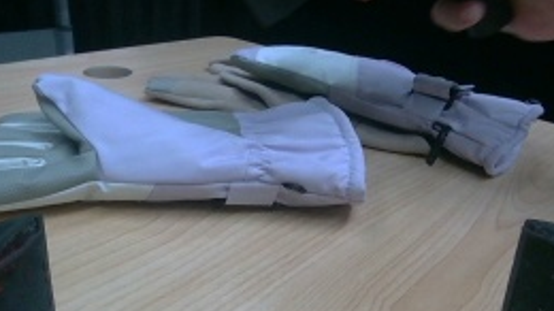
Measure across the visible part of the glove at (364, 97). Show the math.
Physical span ≈ 23.6 cm
Opposite edges: (230, 59), (521, 143)
Span in the image = √((521 − 230)² + (143 − 59)²) = 303 px
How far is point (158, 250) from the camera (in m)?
0.222
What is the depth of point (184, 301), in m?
0.192
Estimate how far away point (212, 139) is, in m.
0.249
